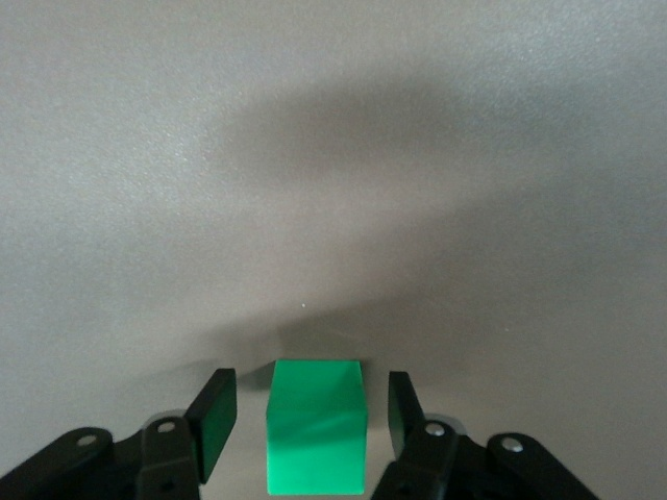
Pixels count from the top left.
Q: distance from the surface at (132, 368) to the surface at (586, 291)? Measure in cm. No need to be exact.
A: roughly 18 centimeters
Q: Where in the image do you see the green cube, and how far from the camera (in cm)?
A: (315, 427), 13 centimeters
